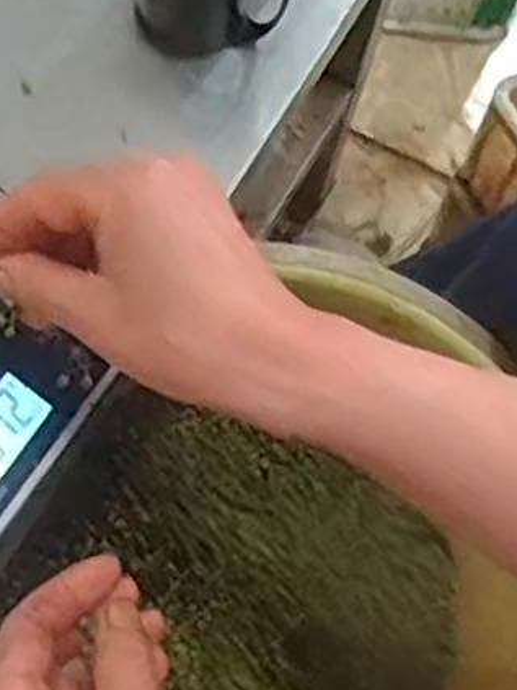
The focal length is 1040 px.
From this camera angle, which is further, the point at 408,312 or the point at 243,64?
the point at 408,312

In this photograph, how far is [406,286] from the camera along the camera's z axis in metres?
0.620

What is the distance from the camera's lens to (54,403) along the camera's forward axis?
446mm

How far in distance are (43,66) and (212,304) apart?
0.268 metres

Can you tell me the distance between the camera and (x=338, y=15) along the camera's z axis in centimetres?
57.7

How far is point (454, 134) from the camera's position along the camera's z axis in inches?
45.66

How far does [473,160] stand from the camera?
2.988 ft

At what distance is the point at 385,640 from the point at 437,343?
0.198m

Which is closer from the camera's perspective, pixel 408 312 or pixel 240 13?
pixel 240 13

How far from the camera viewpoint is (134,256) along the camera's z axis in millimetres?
341

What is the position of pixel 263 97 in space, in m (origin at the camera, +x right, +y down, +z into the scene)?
(0.002, -0.131, 0.554)

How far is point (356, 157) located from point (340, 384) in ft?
2.629

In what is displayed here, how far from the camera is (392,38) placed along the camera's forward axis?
118.3 centimetres

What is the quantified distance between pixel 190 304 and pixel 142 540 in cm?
31.1

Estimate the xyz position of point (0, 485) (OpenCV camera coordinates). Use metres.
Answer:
(-0.109, 0.059, 0.428)

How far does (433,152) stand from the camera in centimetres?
113.4

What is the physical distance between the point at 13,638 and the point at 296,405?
0.420ft

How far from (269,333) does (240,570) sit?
0.328 metres

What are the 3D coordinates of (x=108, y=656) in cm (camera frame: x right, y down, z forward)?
(-5.2, 10.9, 35.6)

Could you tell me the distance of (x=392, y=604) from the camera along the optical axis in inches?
27.09
